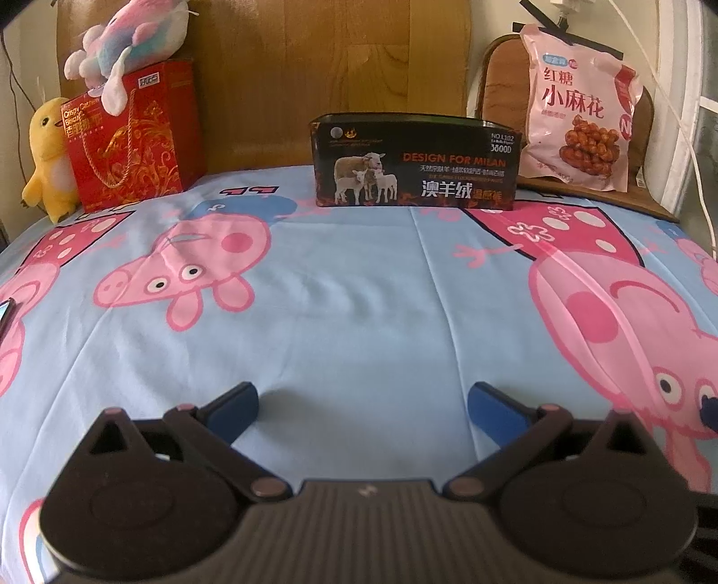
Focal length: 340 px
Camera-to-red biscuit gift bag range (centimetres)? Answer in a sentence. That's 32.3 cm.
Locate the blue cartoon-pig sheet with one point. (359, 315)
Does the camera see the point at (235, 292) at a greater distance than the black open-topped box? nope
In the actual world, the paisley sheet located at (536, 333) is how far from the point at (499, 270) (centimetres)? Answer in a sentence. I don't see any paisley sheet in this image.
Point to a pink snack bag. (577, 110)
